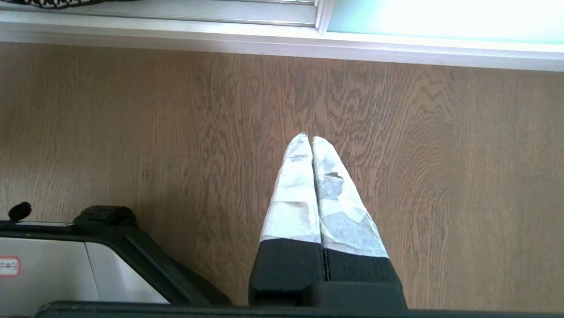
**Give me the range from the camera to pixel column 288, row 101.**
23 inches.

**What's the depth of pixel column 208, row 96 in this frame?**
23 inches.

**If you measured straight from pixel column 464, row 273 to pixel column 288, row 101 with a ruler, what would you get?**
20 inches.

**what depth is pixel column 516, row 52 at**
21 inches.

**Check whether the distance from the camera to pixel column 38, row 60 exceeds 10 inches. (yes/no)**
Yes.

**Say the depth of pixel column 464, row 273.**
23 inches.

